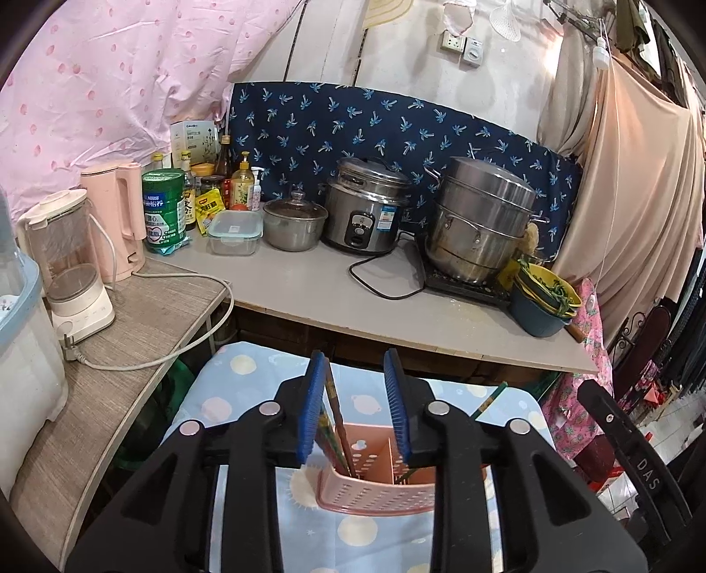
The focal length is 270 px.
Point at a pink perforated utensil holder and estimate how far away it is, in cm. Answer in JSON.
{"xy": [342, 494], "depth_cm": 21.9}
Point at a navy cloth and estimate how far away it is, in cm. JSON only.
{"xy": [298, 128], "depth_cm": 87.4}
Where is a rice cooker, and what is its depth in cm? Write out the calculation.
Pixel: (366, 202)
Edge pixels: (326, 198), (402, 214)
Size in the image = sqrt((402 - 326)^2 + (214 - 198)^2) = 78 px
True size ≈ 22.4 cm
Depth = focal length * true size / size in the image = 270 * 22.4 / 78 = 77.5 cm
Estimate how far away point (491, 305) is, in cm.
73.8
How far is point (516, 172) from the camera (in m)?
0.85
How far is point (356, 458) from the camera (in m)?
0.27
